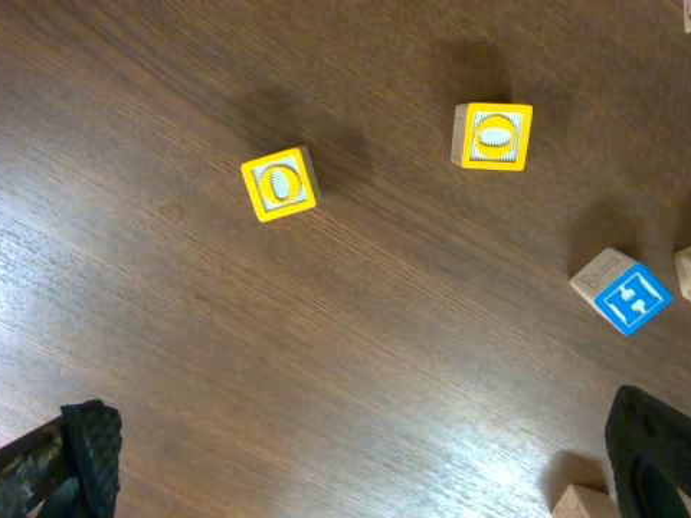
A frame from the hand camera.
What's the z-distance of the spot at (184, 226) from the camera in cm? 27.0 cm
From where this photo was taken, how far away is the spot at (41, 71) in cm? 24.9 cm
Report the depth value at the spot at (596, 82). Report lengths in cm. 23.9 cm
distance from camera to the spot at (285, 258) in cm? 27.3 cm
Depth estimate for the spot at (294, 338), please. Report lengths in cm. 28.7 cm
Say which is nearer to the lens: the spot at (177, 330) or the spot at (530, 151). The spot at (530, 151)
